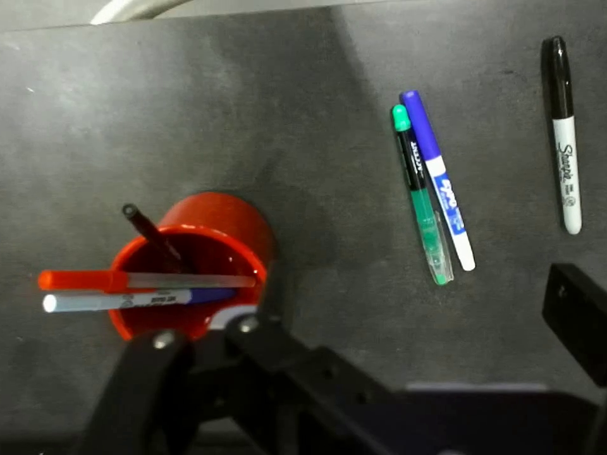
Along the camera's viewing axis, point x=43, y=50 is 29 centimeters out.
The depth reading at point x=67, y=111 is 30 centimeters.
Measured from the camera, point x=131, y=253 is 25 centimeters away.
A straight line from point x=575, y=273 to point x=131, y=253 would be 21 centimeters long.
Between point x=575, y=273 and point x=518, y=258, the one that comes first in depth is point x=575, y=273.
